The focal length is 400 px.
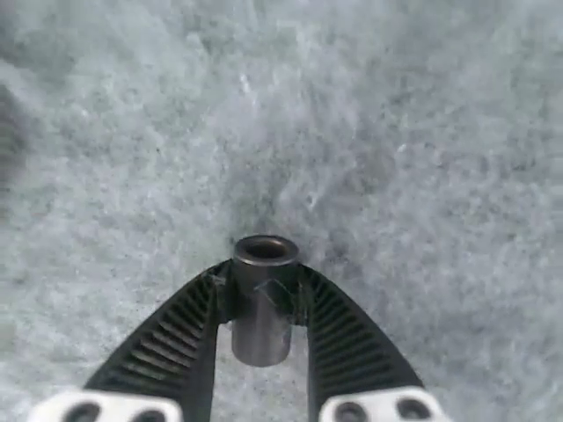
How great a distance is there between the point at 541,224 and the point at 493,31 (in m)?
0.06

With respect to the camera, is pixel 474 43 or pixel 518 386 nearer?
pixel 474 43

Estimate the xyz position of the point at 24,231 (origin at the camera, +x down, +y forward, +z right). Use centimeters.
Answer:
(0.6, 12.4, -8.3)

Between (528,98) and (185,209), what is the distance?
0.11m

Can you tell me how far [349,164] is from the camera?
0.389 ft

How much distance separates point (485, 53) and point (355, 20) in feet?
0.12

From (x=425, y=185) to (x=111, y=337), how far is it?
112 mm

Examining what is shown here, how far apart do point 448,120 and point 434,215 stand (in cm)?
2.9

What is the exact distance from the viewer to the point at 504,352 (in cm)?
13.4

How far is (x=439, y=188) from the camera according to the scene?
120 mm

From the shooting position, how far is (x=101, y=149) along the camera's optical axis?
0.12 m

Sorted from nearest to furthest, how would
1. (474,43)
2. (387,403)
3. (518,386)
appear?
(387,403) < (474,43) < (518,386)

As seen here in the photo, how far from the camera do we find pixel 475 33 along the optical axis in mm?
111

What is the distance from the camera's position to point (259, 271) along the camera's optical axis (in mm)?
106

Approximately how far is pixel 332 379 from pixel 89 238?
87mm

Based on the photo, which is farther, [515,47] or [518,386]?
[518,386]

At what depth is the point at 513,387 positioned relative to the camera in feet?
0.45

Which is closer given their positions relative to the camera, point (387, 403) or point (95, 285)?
point (387, 403)

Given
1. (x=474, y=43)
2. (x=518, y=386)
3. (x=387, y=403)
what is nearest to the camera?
(x=387, y=403)

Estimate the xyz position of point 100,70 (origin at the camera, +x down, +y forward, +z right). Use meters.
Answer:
(-0.040, 0.113, -0.054)

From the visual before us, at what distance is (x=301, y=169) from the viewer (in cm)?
11.9

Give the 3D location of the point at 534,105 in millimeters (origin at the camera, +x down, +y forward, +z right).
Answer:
(-31, 115, 71)

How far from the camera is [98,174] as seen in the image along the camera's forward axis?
4.72 inches
